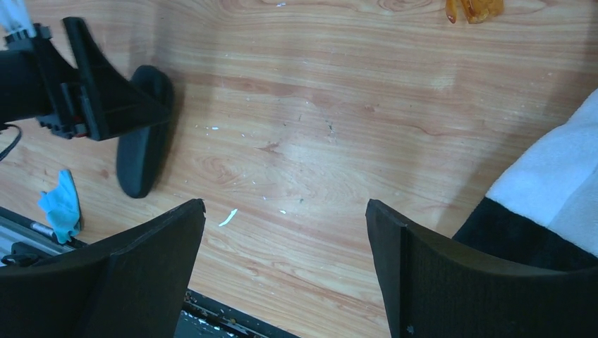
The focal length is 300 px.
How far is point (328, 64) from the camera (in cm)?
30.0
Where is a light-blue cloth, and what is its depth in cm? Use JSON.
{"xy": [58, 202], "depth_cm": 45.8}
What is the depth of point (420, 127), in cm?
27.6
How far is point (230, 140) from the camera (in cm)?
34.7
